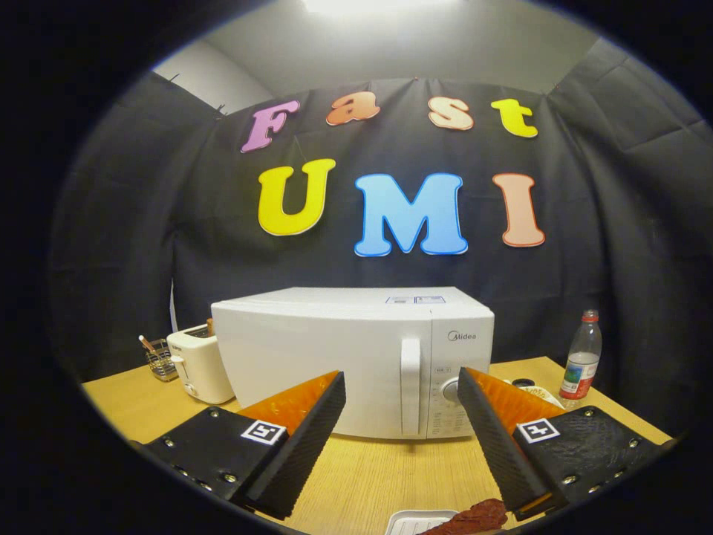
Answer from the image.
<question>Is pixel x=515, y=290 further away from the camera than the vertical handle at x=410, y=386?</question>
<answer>Yep.</answer>
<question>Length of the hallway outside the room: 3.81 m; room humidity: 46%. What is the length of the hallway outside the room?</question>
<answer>3.81 m</answer>
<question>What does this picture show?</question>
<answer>A two-jawed gripper faces a white microwave on a wooden table, with a toaster, a bottle and a small tray nearby and colourful letters spelling "Fast UMI" on a black curtain behind.</answer>
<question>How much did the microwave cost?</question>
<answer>Can't tell from the photo.</answer>
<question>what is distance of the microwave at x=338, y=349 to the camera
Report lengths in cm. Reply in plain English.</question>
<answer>Its depth is about 27.2cm.</answer>
